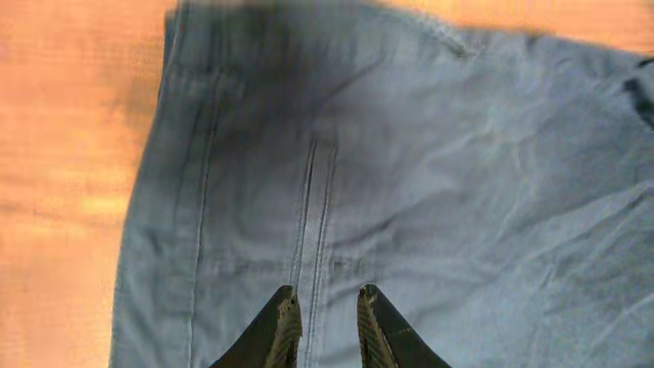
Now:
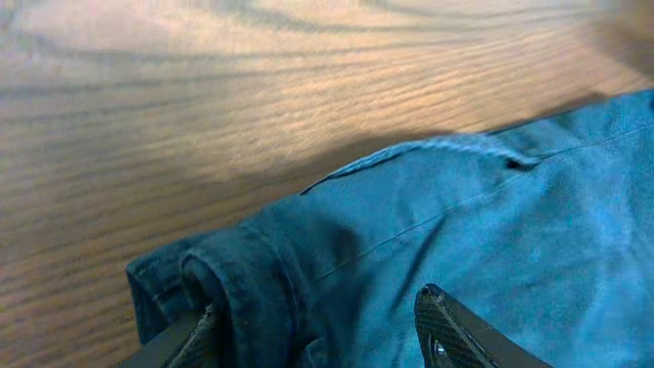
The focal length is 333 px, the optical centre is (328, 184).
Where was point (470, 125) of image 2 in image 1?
[449, 20]
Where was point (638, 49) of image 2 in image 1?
out of view
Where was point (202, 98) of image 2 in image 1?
out of view
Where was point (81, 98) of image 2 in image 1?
out of view
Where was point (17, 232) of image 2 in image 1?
out of view
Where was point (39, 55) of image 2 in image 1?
out of view
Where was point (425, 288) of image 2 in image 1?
on the gripper
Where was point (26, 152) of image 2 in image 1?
out of view
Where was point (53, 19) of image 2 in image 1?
out of view
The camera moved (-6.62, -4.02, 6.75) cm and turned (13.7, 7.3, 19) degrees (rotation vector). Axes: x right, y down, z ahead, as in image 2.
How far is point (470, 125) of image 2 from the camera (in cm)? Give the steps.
In image 1: (449, 20)
Lens distortion: small
Without the rotation = (449, 20) rotated by (-13.7, -7.3, -19) degrees = (355, 92)
Disparity in x = 355 - 470 = -115 px
Pixels from centre = 355 - 328 = 27 px
Depth = (focal length × move right - pixels from centre × move ahead) / disparity = (333 × (-6.62) - 27 × 6.75) / (-115) = (-2204.46 - 182.25) / (-115) = -2386.71 / (-115) = 20.8 cm
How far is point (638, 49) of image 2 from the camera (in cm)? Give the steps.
In image 1: out of view, so can't triangulate
Estimated depth ≈ 31.5 cm
